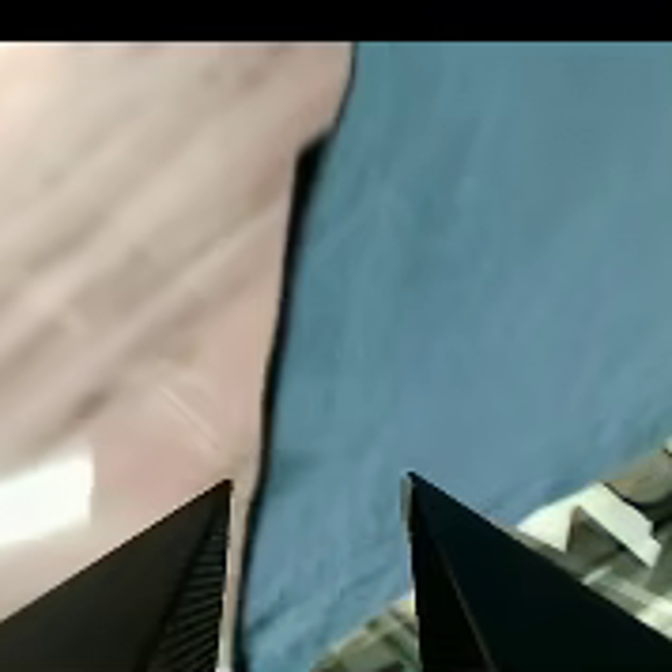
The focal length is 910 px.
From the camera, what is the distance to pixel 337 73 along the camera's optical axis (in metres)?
0.173

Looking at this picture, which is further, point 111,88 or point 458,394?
point 458,394

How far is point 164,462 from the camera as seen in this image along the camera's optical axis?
0.638 feet

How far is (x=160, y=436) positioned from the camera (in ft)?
0.623

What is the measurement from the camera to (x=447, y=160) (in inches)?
8.09

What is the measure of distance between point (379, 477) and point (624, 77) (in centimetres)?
12.3

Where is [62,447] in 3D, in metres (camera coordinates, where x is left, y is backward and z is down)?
(0.053, -0.174, 0.022)

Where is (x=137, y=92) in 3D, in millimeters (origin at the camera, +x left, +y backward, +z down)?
(32, -148, -40)

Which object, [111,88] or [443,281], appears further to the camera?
[443,281]

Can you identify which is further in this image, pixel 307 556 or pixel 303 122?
pixel 307 556

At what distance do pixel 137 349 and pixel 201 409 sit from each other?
0.026m

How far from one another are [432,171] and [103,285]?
3.17 inches

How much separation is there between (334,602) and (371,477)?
4.8 cm

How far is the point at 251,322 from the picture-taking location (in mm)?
191

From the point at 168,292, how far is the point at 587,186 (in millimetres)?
129

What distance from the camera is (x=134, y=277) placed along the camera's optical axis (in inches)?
6.51

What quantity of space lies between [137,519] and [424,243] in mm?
91

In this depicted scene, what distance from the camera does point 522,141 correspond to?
0.220 meters

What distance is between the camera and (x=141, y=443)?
0.187 meters

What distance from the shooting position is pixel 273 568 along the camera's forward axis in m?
0.243

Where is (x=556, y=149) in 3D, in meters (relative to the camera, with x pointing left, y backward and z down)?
(-0.055, -0.230, -0.047)
